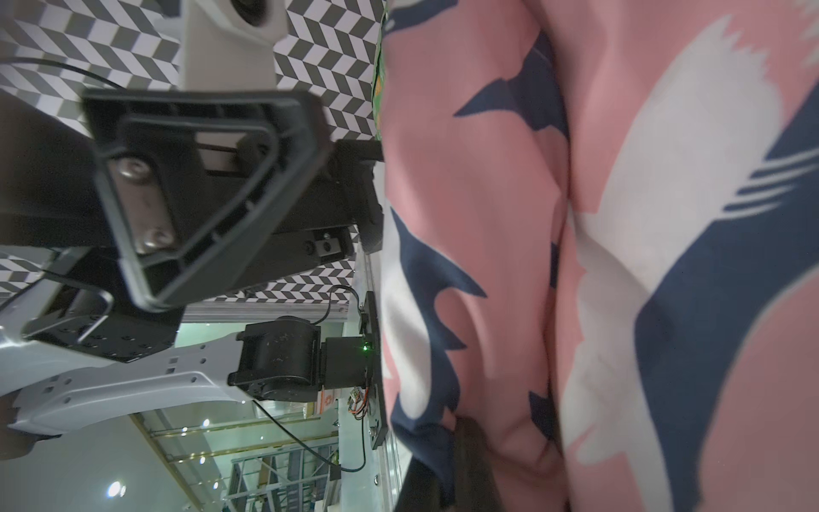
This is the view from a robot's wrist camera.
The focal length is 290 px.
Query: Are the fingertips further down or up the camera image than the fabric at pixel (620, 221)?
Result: Down.
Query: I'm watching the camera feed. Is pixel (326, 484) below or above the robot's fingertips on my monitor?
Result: Below.
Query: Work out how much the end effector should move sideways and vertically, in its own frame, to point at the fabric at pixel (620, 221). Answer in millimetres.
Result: 48 millimetres to the right, 63 millimetres up.
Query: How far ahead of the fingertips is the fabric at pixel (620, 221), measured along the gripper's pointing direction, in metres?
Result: ~0.008 metres.
